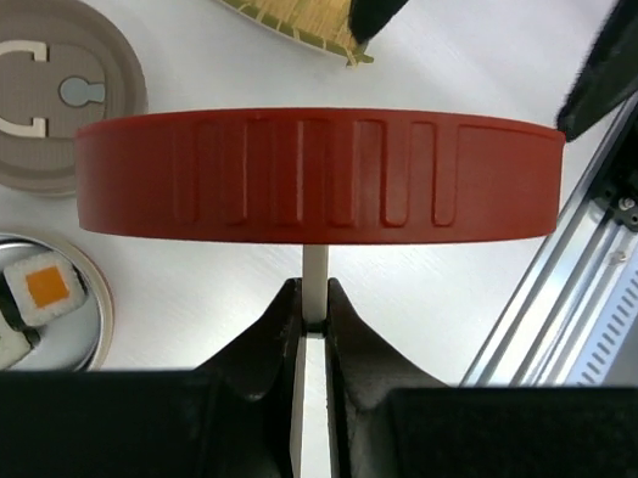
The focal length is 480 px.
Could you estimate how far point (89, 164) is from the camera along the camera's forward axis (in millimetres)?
100

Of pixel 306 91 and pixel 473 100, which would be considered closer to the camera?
pixel 306 91

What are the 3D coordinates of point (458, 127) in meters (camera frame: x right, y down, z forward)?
(0.025, -0.020, 0.085)

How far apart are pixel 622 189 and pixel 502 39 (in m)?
0.191

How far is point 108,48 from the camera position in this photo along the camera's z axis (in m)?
0.275

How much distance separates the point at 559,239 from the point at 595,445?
1.546ft

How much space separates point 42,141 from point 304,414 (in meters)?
0.250

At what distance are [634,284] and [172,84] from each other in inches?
18.58

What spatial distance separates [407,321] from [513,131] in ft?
1.054

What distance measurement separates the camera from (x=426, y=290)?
0.405 meters

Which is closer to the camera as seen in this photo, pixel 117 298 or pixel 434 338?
pixel 117 298

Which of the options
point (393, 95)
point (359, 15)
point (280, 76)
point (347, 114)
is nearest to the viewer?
point (347, 114)

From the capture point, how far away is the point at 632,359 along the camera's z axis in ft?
1.546

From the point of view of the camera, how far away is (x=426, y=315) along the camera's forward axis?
1.327 feet

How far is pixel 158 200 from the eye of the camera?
0.089 m

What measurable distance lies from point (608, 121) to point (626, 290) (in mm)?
171

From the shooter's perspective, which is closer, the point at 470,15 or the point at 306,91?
the point at 306,91

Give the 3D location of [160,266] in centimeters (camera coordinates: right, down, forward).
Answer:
(-11.4, 2.0, 33.8)

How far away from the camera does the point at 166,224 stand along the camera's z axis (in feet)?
0.292

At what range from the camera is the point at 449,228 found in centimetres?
8.7

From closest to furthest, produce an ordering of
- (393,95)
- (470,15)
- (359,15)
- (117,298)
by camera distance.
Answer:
(359,15) → (117,298) → (393,95) → (470,15)

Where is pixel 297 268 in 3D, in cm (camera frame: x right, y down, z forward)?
(-1.7, 2.3, 37.0)

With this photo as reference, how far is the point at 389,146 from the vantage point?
8.1 centimetres
